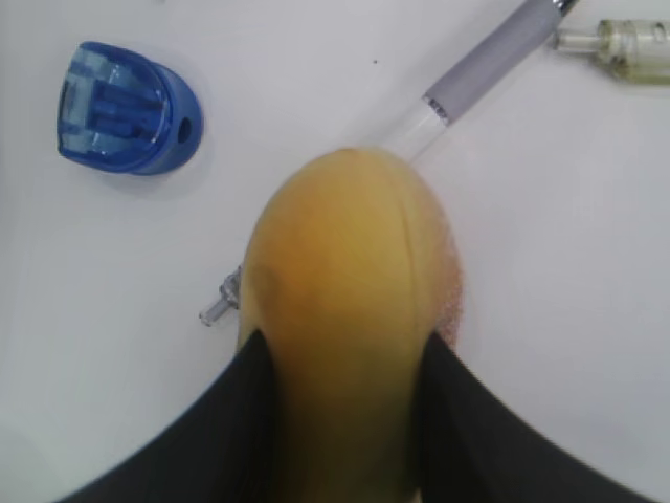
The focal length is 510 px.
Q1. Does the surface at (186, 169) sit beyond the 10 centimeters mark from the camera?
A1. Yes

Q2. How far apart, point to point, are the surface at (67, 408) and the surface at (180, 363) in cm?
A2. 4.6 centimeters

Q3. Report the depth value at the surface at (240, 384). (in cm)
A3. Roughly 9.2 centimeters.

